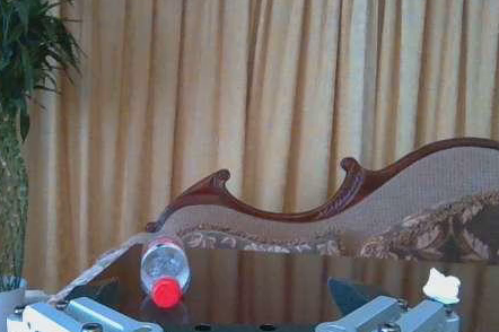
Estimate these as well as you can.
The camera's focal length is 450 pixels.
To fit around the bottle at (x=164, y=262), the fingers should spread 5.9 cm.
